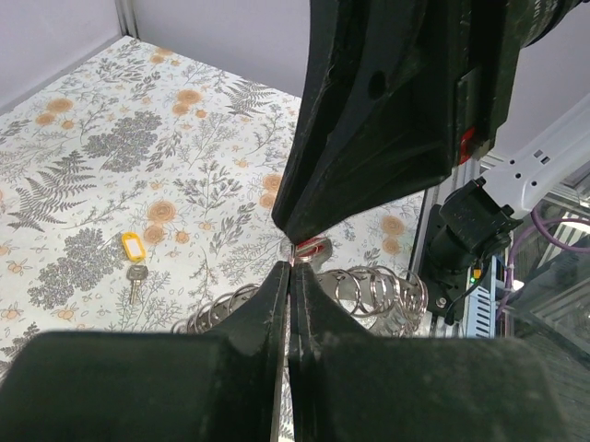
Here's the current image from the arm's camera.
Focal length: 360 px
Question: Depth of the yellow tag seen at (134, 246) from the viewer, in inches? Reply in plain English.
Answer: Around 18.9in.

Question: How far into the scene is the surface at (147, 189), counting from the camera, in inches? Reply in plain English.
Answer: 21.4in, roughly.

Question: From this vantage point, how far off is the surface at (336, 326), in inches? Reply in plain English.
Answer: Roughly 3.2in from the viewpoint.

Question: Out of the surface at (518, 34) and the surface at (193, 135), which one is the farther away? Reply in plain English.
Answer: The surface at (193, 135) is further away.

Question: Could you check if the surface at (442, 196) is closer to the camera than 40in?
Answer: yes

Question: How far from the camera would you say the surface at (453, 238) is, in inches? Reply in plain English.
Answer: Roughly 19.2in.

